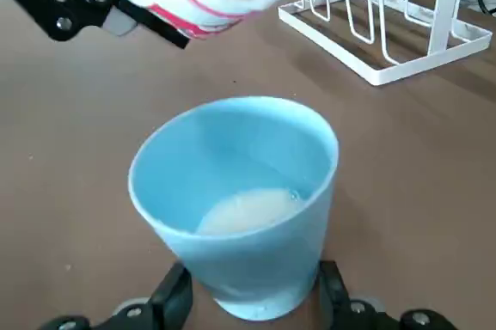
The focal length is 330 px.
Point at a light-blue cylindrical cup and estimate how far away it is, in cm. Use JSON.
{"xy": [226, 148], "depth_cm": 16.0}
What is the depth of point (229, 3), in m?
0.116
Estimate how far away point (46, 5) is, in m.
0.144
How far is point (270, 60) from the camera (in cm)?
36.3
